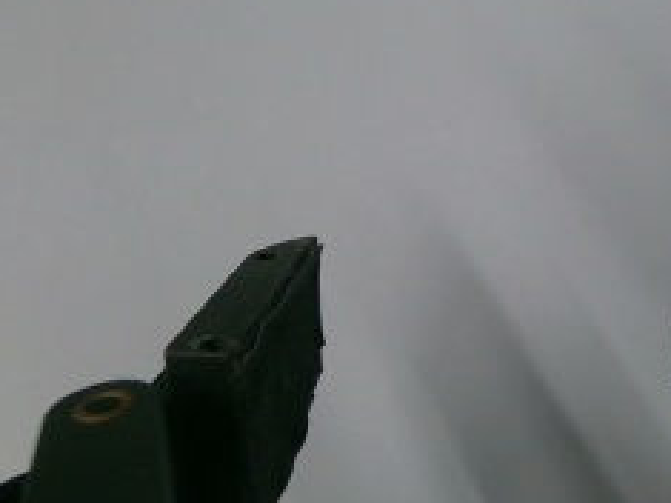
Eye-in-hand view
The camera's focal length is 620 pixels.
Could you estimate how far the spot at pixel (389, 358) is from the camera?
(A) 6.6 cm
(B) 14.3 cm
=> (B)
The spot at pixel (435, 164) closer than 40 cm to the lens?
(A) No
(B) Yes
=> (B)
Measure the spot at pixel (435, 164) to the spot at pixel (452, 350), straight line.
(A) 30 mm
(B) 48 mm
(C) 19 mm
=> (B)
